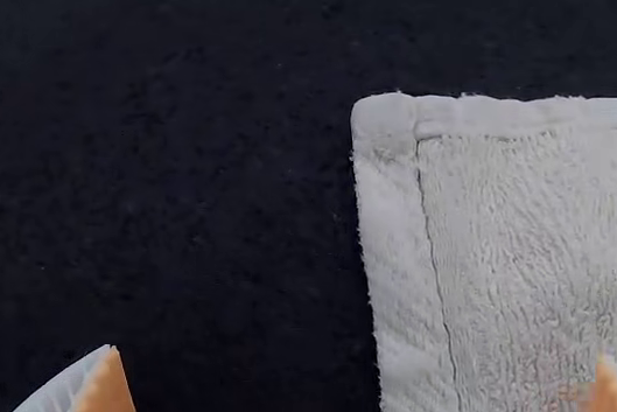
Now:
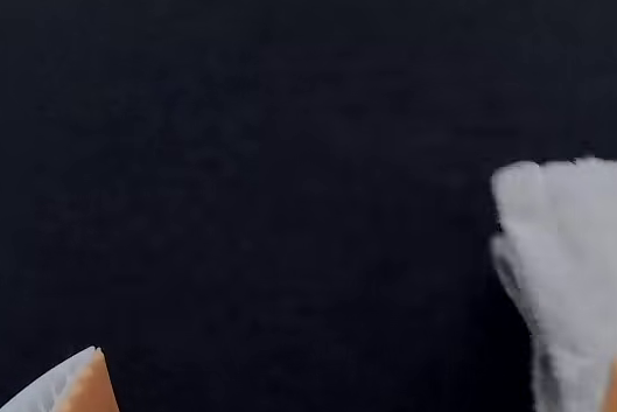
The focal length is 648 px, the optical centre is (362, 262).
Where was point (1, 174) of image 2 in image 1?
out of view
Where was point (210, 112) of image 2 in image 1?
out of view
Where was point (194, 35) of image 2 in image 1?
out of view
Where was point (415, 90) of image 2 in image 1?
out of view
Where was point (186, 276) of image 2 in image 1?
out of view
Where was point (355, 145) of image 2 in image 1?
out of view
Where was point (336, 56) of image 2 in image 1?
out of view
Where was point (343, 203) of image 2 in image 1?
out of view
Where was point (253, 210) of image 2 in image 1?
out of view
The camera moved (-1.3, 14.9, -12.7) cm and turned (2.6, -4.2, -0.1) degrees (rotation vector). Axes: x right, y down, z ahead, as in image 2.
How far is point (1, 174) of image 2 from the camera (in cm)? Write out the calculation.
Match in image 1: out of view, so can't triangulate
Estimated depth ≈ 19.8 cm
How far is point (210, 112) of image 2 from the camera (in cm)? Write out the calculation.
Match in image 1: out of view, so can't triangulate
Estimated depth ≈ 20.3 cm
